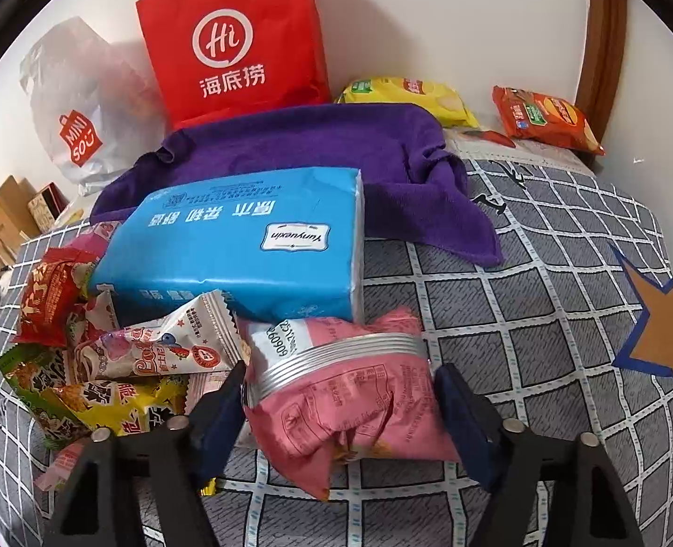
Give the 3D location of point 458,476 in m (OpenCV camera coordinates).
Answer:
(0.053, 0.088, 0.095)

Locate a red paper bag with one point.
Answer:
(236, 46)

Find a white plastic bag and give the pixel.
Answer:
(77, 126)

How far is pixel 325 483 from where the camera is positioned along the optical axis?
8.1 cm

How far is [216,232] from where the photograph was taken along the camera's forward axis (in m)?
0.12

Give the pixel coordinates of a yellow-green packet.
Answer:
[105,397]

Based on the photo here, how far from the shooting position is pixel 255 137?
331mm

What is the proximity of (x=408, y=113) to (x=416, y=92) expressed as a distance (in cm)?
7.2

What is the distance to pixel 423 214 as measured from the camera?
0.17 meters

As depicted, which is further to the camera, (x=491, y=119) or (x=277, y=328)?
(x=491, y=119)

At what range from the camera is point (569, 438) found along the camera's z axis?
90 mm

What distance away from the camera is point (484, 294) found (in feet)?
0.51

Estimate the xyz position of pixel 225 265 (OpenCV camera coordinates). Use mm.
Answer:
(-46, -4, 113)

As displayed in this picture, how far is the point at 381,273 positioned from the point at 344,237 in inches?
2.52

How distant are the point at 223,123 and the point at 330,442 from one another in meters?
0.39

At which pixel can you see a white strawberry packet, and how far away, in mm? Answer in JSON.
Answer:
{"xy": [170, 346], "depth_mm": 106}

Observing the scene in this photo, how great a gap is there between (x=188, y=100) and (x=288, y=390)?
406 mm

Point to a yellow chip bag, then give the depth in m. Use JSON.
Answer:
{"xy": [409, 95], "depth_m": 0.316}

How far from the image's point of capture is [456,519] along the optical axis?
0.08m

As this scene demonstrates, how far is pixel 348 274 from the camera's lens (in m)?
0.10

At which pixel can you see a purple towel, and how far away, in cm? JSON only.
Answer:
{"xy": [320, 154], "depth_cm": 27.8}

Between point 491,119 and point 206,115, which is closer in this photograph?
point 206,115

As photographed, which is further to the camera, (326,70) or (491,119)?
(491,119)
